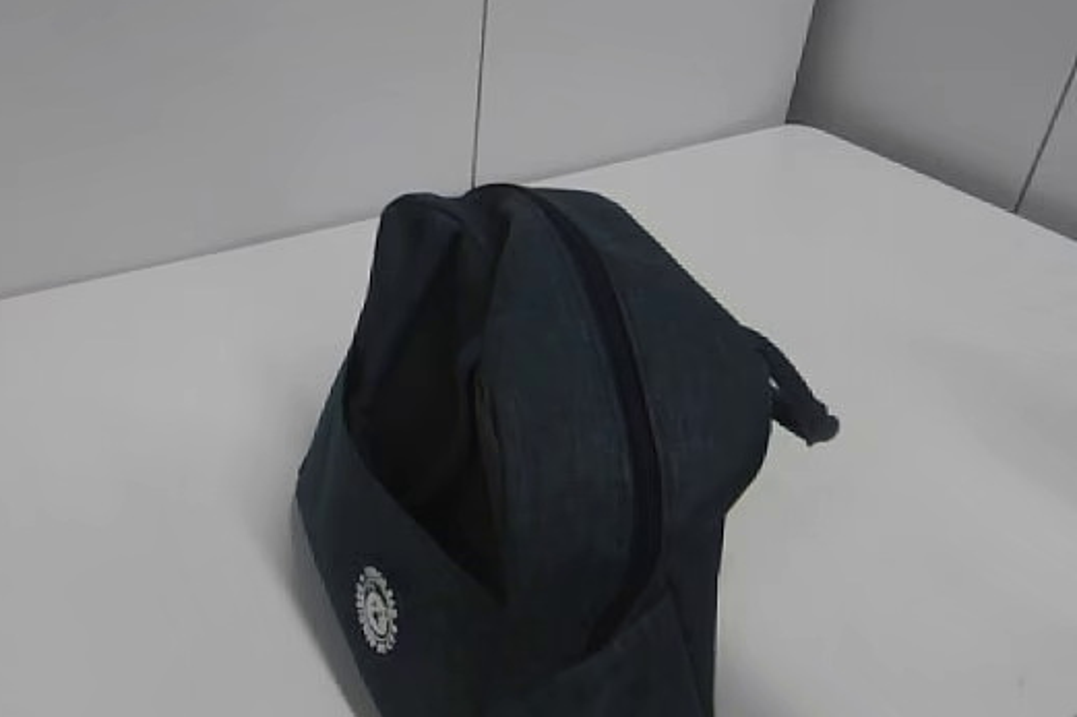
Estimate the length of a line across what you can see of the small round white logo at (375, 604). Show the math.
Real size ≈ 3.3 cm
Endpoints: (369, 566), (383, 654)
Apparent size = sqrt((383 - 369)^2 + (654 - 566)^2) = 89 px
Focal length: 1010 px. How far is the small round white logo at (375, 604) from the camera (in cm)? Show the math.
Distance = focal length * real size / apparent size = 1010 * 3.3 / 89 = 37.4 cm
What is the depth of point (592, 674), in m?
0.35
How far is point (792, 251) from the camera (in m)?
0.70
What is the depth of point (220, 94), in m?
0.62
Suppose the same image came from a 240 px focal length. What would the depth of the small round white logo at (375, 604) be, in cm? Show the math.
Distance = focal length * real size / apparent size = 240 * 3.3 / 89 = 8.9 cm
